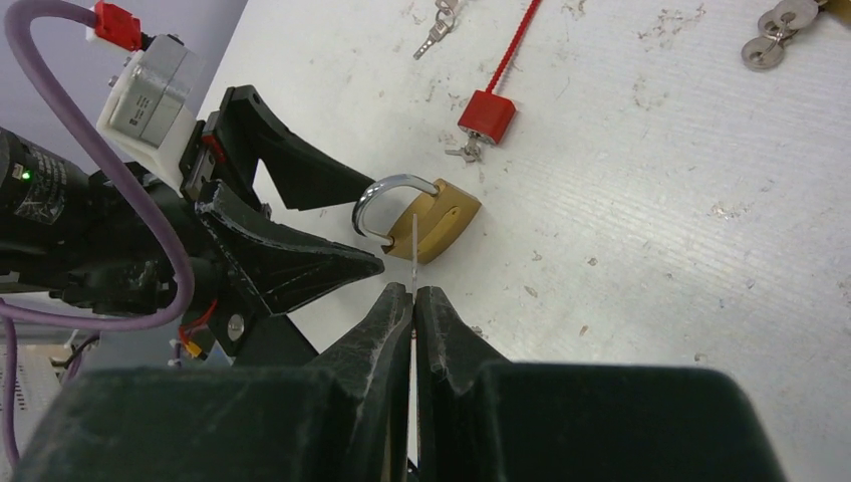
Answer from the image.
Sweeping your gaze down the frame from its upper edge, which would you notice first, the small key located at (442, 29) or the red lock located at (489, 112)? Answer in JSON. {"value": "the small key"}
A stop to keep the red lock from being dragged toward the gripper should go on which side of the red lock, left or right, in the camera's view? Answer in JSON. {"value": "left"}
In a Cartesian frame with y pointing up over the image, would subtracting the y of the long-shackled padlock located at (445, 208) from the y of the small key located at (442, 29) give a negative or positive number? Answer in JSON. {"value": "positive"}
